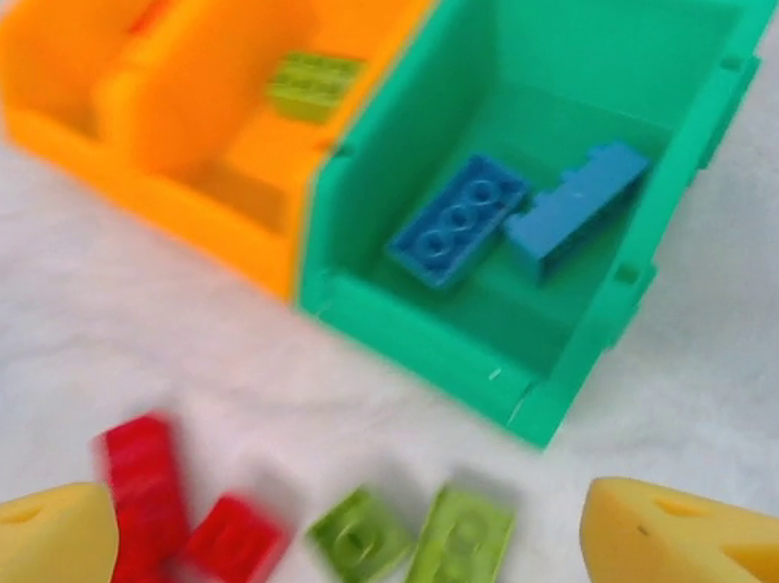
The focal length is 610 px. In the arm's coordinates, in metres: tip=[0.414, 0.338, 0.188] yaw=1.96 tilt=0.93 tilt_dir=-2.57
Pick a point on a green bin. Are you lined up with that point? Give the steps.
Green bin: at (367, 259)
Spot straight below the gripper: (444, 549)
Gap right in the image ≈ -0.026 m
Gap up in the image ≈ 0.127 m
Image right, in the arm's axes = (cos(yaw), sin(yaw)) = (cos(1.96), sin(1.96)) = (-0.379, 0.925)
Image up, in the arm's axes = (-sin(yaw), cos(yaw)) = (-0.925, -0.379)
Move = gap right × image right + gap up × image up = -0.026 × (-0.379, 0.925) + 0.127 × (-0.925, -0.379) = (-0.108, -0.072) m
Target = tip + move = (0.414, 0.338) + (-0.108, -0.072) = (0.306, 0.266) m
Length of the move = √((-0.108)² + (-0.072)²) = 0.130 m
Lined up (within 0.02 m)? 0.130 ≥ 0.02, so no
